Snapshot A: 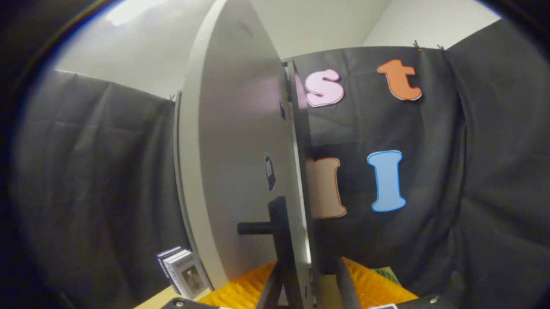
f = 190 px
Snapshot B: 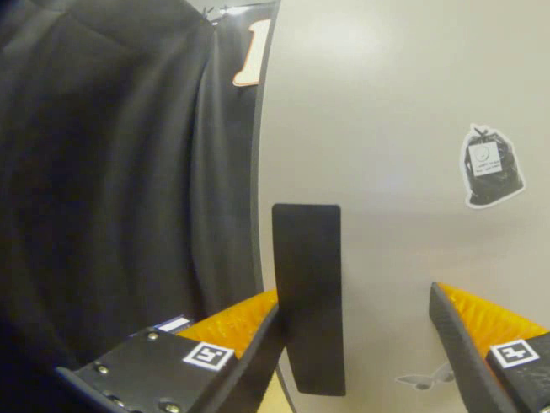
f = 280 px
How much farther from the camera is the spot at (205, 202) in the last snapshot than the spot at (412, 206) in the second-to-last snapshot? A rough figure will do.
233 millimeters
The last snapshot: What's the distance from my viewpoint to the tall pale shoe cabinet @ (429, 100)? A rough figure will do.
126 millimeters
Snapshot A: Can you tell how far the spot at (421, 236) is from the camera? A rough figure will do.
602 millimeters
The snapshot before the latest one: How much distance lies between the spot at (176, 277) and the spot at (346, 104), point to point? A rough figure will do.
1114 millimeters
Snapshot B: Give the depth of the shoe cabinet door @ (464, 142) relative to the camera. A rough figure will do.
122 millimeters
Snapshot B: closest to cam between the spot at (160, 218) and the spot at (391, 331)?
the spot at (391, 331)
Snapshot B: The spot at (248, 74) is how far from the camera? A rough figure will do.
798 millimeters
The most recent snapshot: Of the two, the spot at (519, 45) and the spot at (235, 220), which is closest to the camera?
the spot at (519, 45)
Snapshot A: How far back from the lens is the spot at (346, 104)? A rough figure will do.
775 millimeters
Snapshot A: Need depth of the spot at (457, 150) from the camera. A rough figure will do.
571 millimeters
